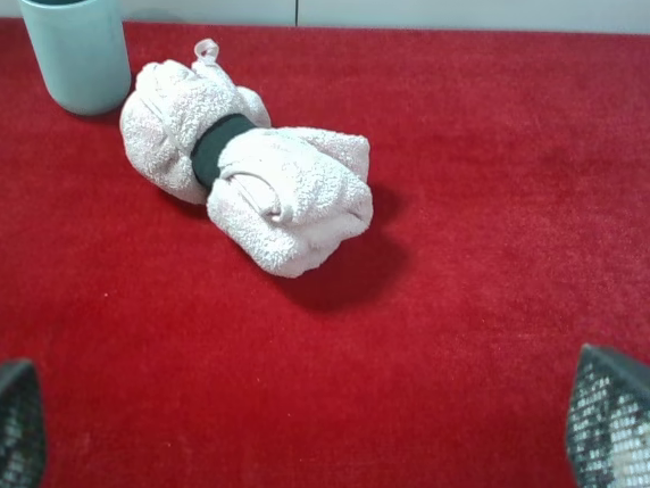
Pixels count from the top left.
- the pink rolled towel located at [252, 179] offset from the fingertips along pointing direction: 29.7 cm
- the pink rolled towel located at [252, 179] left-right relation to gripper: Left
